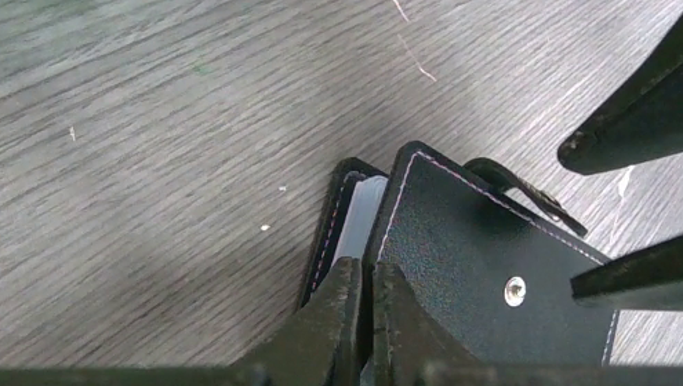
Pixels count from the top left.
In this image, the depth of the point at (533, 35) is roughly 23.0 centimeters.
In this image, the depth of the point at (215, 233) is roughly 15.0 centimeters.
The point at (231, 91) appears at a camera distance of 15.5 centimeters.
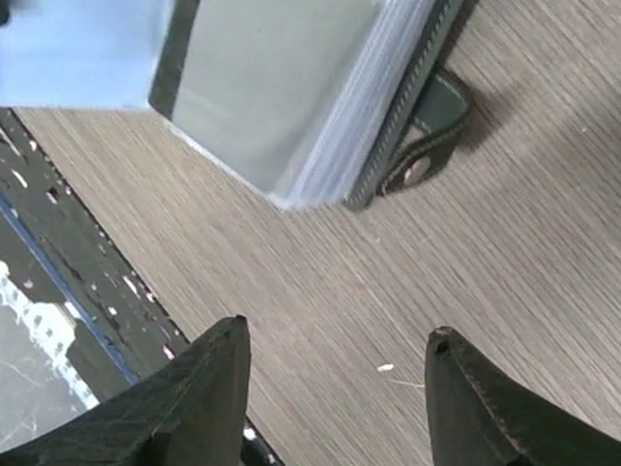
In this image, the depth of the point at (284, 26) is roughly 19.6 centimeters.
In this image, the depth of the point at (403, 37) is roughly 19.0 centimeters.
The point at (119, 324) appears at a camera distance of 37.6 centimeters.
